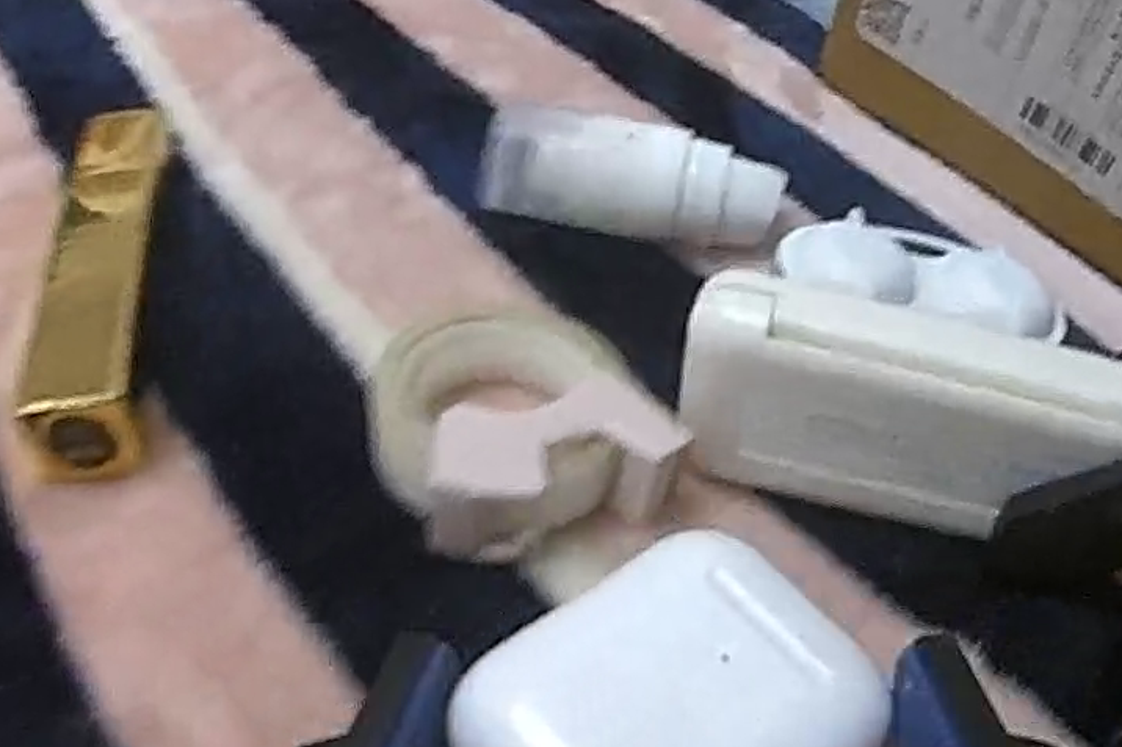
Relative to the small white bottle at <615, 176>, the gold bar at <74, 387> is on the left in the image.
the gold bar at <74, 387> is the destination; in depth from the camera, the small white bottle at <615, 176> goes closer
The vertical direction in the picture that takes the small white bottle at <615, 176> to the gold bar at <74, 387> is down.
